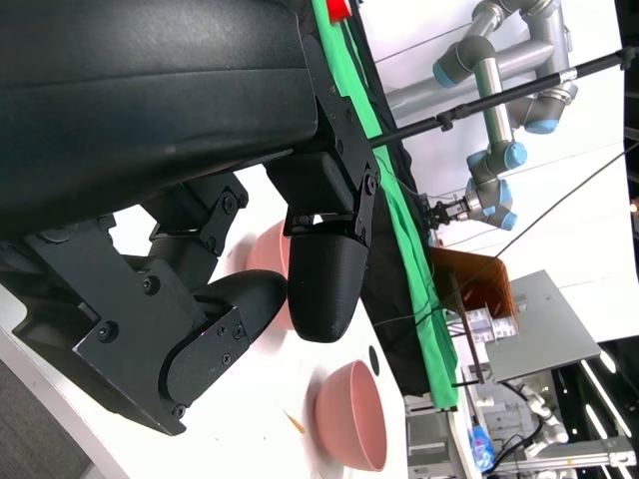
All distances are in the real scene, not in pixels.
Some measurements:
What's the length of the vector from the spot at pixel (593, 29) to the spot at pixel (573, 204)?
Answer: 0.82 m
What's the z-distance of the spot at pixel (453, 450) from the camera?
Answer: 1.24 m
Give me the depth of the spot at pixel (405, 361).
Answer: 1.08 m
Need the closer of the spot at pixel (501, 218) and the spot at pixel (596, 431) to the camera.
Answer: The spot at pixel (501, 218)
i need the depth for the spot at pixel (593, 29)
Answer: 1.69 m
